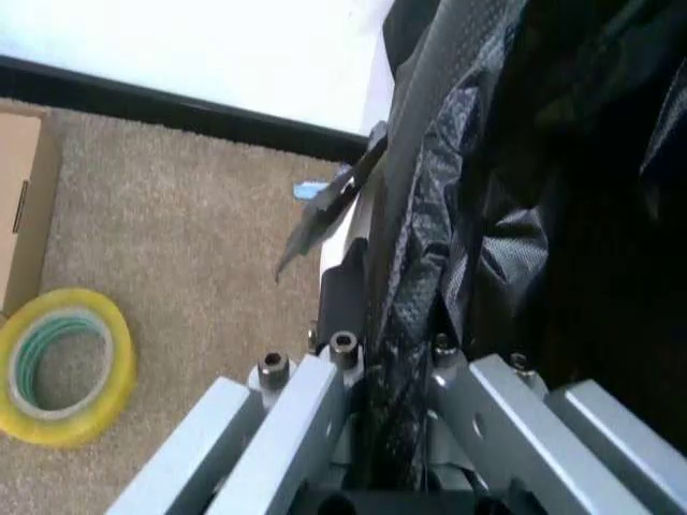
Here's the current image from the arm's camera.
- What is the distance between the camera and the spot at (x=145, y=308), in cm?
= 44.3
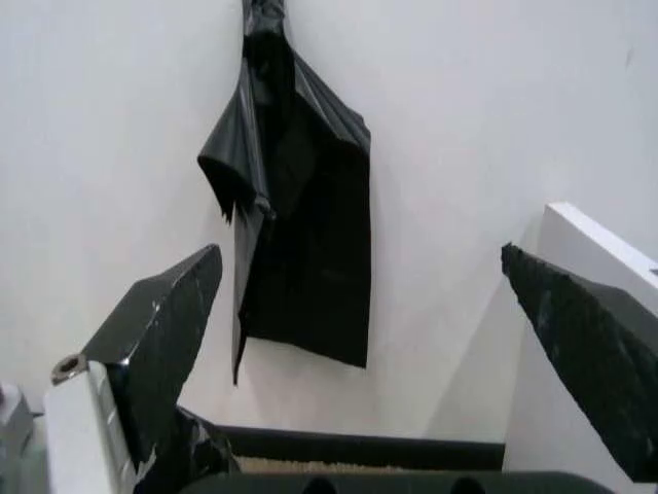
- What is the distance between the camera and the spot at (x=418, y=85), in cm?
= 38.3
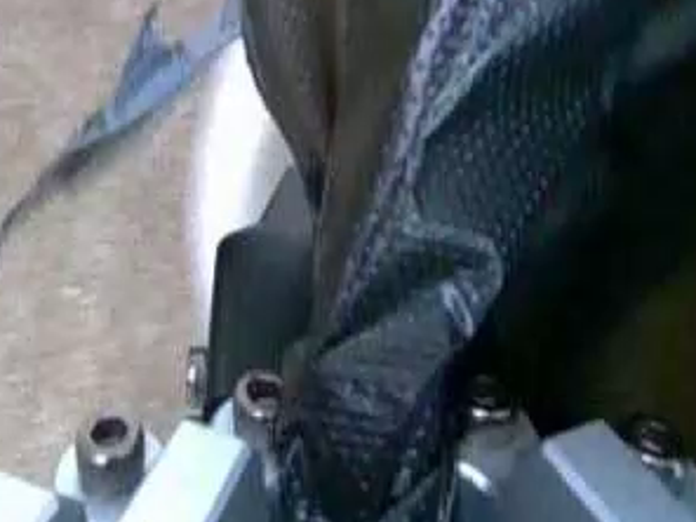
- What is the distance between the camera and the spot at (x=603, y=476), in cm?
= 8.6
